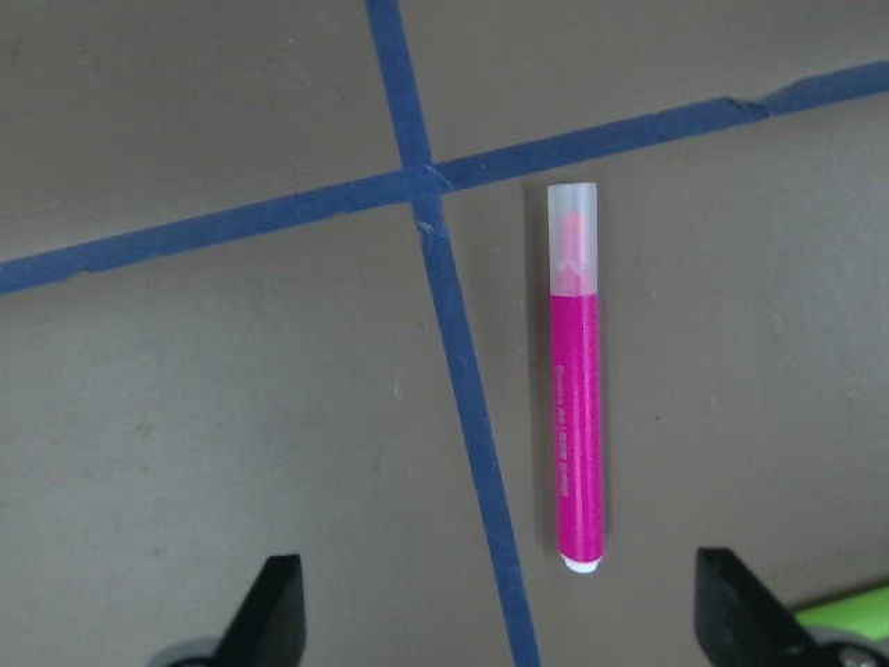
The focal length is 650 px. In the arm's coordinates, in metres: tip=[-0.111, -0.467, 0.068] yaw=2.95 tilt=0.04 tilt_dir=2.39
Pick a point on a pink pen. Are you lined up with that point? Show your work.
Pink pen: pixel (572, 211)
Spot straight below the gripper: (475, 472)
Offset right in the picture: about 0.032 m
Offset up in the picture: about 0.090 m
Picture right, in the arm's axes = (cos(yaw), sin(yaw)) = (cos(2.95), sin(2.95)) = (-0.982, 0.190)
Picture up, in the arm's axes = (-sin(yaw), cos(yaw)) = (-0.190, -0.982)
Move = offset right * picture right + offset up * picture up = 0.032 * (-0.982, 0.190) + 0.090 * (-0.190, -0.982) = (-0.049, -0.082) m
New position = tip + move = (-0.111, -0.467) + (-0.049, -0.082) = (-0.160, -0.549) m
Distance to move = sqrt((-0.049)^2 + (-0.082)^2) = 0.096 m
Lined up (within 0.02 m)? 0.096 >= 0.02, so no
